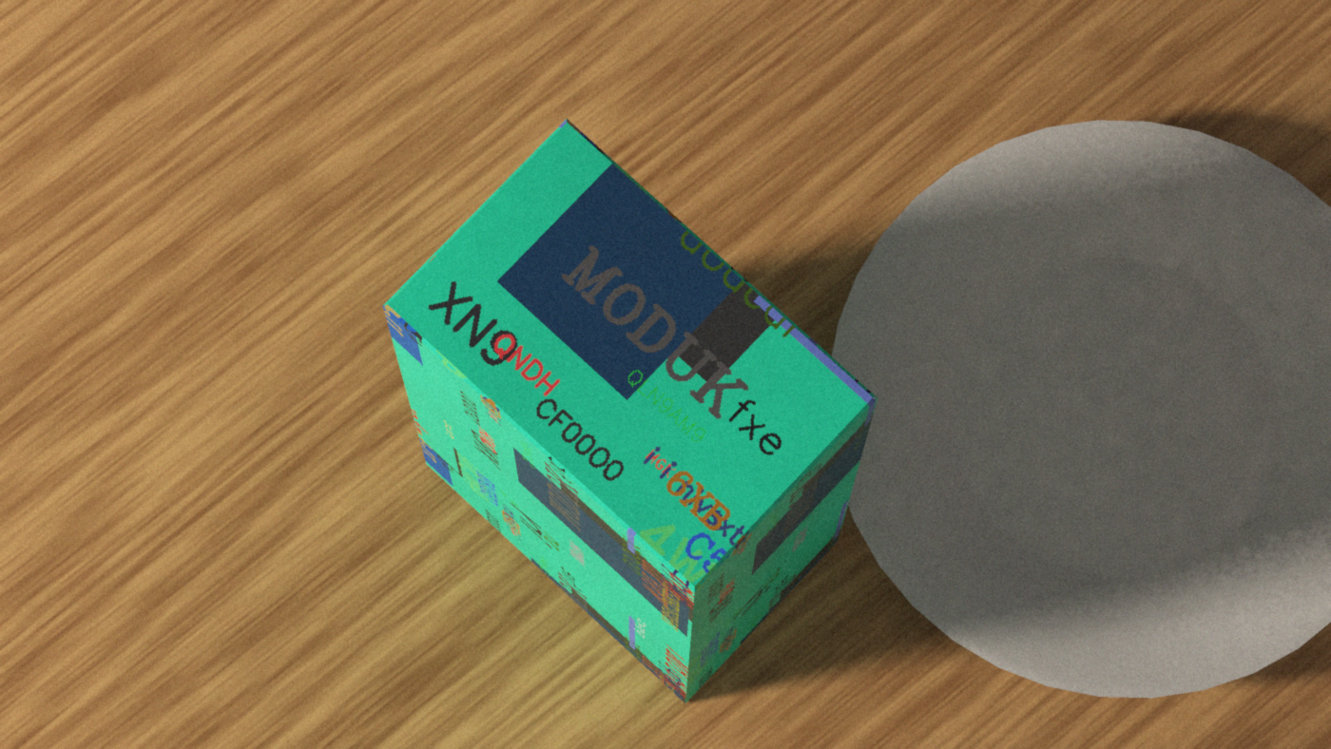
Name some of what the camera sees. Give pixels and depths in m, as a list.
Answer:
- plate [1103,408]: 0.962 m

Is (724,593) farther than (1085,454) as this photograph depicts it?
No

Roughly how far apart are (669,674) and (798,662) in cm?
4.3

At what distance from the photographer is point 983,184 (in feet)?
3.161

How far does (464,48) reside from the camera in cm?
98.8

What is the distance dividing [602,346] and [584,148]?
4.5cm

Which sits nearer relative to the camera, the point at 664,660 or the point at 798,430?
the point at 798,430

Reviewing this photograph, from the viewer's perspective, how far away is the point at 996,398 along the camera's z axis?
0.963 metres

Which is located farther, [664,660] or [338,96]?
[338,96]

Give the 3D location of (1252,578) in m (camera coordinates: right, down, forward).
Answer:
(0.152, 0.053, 0.946)

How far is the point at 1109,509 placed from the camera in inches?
37.64

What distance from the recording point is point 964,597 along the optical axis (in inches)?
36.99

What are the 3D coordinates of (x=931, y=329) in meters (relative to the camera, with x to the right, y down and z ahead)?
(0.070, -0.012, 0.961)

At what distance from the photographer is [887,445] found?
95.0 centimetres

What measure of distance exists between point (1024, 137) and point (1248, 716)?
16.2 cm

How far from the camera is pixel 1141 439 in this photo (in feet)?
3.151

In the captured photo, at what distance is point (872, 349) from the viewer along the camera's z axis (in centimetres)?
95.4

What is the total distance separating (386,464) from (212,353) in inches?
2.18
